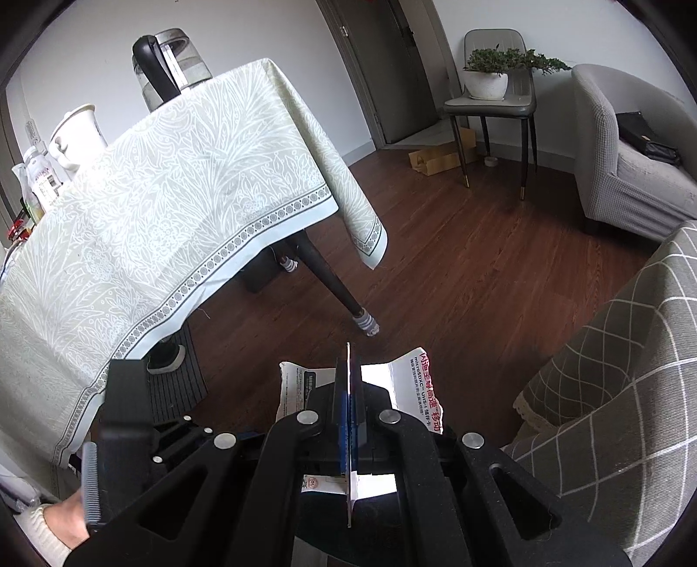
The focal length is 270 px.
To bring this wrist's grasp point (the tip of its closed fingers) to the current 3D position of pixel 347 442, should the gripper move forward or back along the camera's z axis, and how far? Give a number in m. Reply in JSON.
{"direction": "back", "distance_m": 0.054}

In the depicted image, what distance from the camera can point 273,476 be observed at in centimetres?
5.3

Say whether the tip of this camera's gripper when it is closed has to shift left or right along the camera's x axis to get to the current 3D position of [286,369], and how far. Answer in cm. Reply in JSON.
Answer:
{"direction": "left", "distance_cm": 3.4}

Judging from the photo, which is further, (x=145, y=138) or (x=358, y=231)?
(x=358, y=231)

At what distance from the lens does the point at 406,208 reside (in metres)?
1.192

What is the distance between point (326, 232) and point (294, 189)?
35.73 inches

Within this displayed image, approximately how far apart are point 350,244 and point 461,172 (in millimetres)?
796

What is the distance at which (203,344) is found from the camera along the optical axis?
1019mm

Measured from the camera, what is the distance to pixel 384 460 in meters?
0.067

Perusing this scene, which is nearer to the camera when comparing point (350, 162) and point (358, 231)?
point (358, 231)

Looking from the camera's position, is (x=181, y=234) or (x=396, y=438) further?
(x=181, y=234)

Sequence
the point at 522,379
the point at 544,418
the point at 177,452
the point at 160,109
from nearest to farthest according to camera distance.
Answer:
the point at 177,452, the point at 160,109, the point at 544,418, the point at 522,379

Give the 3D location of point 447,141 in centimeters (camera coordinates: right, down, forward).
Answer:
(75.4, -116.0, 169.6)

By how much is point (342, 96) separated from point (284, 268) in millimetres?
1458

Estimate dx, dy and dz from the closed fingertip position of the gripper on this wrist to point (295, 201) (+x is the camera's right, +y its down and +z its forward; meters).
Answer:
(-0.081, -0.177, 0.254)

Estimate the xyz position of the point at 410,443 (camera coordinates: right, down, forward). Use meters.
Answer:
(0.018, 0.042, 0.066)

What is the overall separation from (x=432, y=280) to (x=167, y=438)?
0.816 m

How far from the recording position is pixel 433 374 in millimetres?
625

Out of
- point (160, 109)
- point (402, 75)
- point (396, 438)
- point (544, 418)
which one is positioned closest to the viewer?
point (396, 438)

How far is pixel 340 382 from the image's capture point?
0.100 meters

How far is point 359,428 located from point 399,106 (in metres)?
2.498

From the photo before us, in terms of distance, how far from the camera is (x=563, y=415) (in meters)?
0.237

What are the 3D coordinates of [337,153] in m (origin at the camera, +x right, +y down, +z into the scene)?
(-0.017, -0.228, 0.391)

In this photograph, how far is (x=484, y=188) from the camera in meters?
1.105

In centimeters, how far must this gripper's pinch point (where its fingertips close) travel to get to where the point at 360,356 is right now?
62.7

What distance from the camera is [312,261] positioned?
585 mm

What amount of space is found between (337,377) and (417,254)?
35.34 inches
